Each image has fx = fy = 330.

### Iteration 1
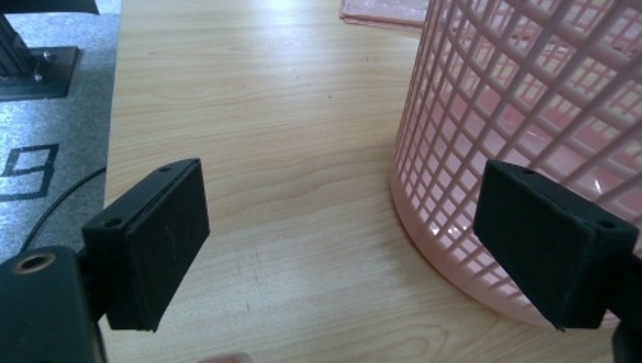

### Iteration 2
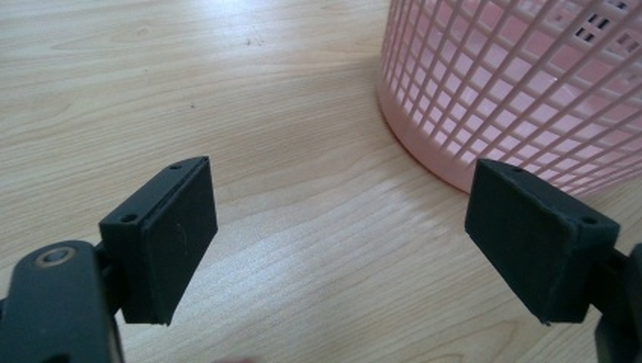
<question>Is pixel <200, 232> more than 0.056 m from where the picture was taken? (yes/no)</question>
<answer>yes</answer>
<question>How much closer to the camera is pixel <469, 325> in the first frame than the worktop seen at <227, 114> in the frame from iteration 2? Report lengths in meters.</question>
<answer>0.035 m</answer>
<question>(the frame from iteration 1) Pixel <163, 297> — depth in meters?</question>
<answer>0.076 m</answer>
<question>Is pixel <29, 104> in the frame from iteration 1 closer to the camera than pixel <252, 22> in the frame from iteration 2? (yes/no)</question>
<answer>no</answer>
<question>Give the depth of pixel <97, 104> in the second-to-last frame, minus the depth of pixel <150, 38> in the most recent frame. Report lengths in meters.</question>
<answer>0.914 m</answer>
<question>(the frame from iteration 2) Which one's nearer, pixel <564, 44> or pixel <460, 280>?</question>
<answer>pixel <564, 44></answer>
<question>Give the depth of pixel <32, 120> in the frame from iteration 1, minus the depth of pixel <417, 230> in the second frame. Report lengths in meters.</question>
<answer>0.900 m</answer>
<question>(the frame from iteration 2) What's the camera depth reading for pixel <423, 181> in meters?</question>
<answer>0.220 m</answer>
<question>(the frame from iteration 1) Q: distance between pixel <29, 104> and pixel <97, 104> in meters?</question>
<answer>0.218 m</answer>
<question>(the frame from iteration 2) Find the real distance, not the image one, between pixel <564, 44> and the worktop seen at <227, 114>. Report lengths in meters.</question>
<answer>0.189 m</answer>
